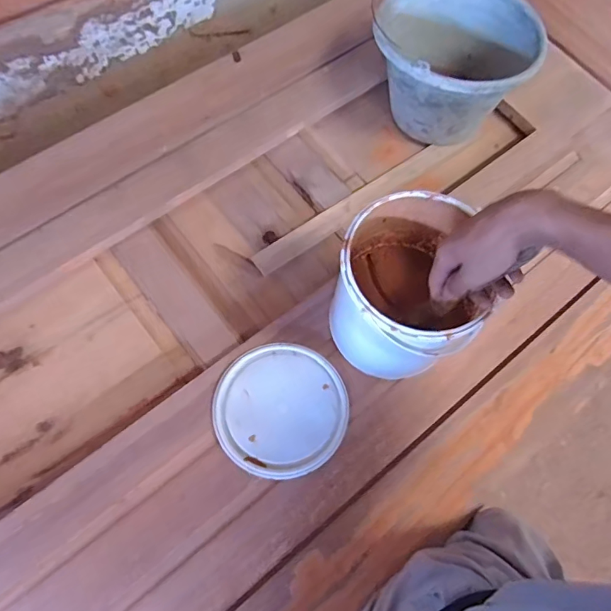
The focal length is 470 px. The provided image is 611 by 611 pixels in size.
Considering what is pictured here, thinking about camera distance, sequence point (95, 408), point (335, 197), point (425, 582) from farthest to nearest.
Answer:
1. point (335, 197)
2. point (95, 408)
3. point (425, 582)

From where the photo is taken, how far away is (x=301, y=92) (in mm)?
844

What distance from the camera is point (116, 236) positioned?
2.454 feet

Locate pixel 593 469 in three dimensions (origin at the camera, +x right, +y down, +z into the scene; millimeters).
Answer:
(963, 549, 1503)

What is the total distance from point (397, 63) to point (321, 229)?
0.867 ft

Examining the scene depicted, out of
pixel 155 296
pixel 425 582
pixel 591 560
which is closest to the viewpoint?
pixel 425 582

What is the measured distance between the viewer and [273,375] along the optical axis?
632 mm

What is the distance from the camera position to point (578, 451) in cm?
151.7

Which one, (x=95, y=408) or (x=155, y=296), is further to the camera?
(x=155, y=296)

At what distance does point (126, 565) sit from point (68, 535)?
77mm

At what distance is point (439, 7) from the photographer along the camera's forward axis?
0.810 metres

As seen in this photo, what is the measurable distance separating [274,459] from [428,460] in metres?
0.202

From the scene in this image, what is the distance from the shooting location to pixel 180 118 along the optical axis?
0.773m

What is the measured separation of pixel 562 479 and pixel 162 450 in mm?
1374

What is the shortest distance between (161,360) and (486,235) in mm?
479

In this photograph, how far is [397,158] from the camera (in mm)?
827

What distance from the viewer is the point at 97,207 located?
73.2 cm

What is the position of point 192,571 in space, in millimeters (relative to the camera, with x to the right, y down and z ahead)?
(-136, 321, 547)

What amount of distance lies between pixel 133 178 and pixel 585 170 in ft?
2.487

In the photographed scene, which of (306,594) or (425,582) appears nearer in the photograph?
(425,582)

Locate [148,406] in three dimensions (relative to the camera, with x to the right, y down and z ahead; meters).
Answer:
(-0.217, 0.141, 0.644)

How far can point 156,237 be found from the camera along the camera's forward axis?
756mm
